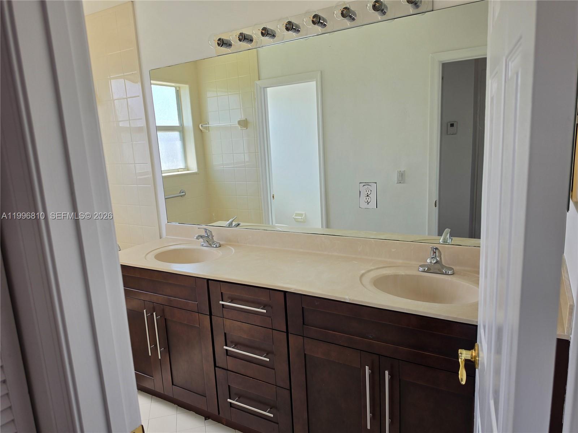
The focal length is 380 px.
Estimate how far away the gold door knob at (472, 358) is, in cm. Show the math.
Endpoints: (464, 349), (464, 384)
Physical size ~ 8.6 cm
Apparent size = 384 - 349 = 35 px
Distance = focal length * physical size / apparent size = 380 * 8.6 / 35 = 93.4 cm
